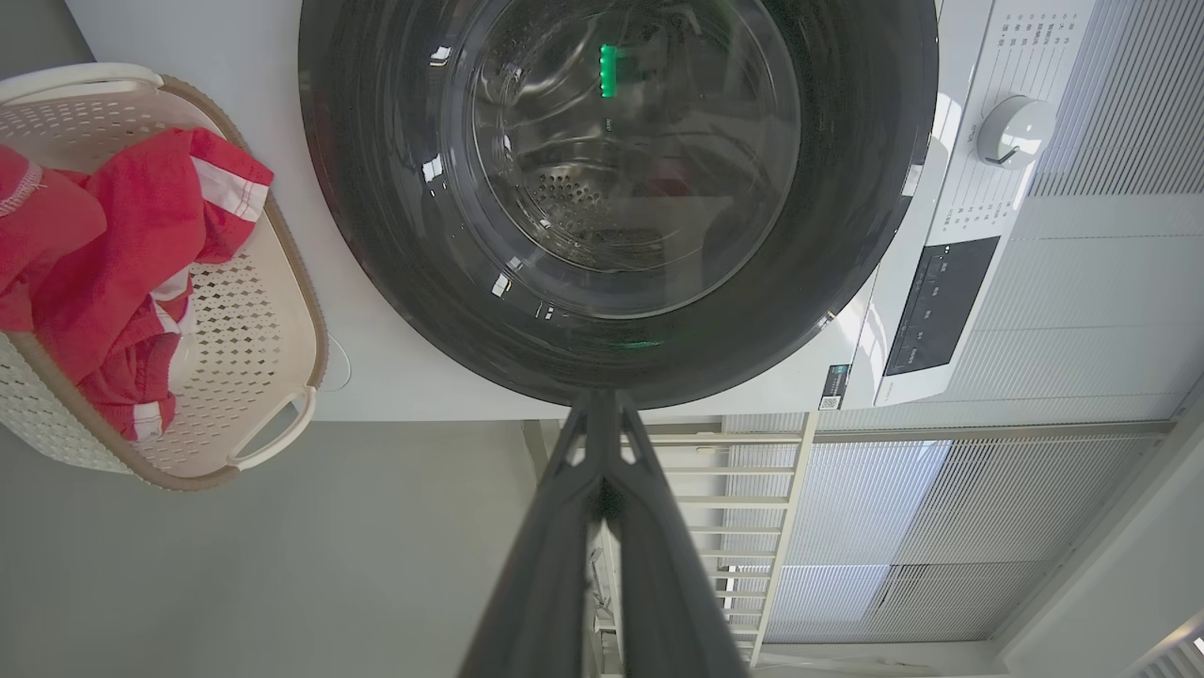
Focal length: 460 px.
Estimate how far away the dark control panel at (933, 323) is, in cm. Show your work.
Real size: about 15.4 cm
Endpoints: (916, 371), (962, 242)
Size in the image = sqrt((962 - 916)^2 + (371 - 242)^2) = 137 px
Depth = focal length * real size / size in the image = 460 * 15.4 / 137 = 51.7 cm
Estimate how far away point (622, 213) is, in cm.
43.8
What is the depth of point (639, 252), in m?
0.452
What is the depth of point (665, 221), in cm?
43.1
